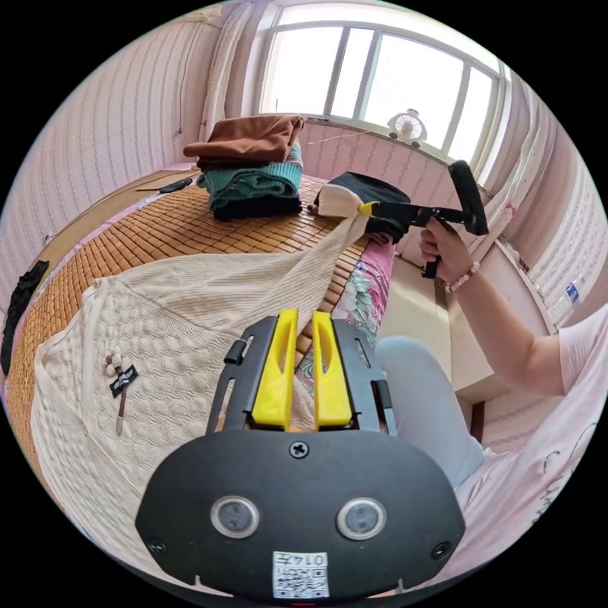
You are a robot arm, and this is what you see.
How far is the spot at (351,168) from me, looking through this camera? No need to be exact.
1.24 m
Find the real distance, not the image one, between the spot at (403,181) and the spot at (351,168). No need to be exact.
0.46 m
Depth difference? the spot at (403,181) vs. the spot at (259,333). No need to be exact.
1.03 m
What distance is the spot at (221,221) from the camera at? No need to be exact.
0.41 m
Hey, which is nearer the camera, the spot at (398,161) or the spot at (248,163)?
the spot at (248,163)
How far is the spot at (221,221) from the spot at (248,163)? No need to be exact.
0.19 m
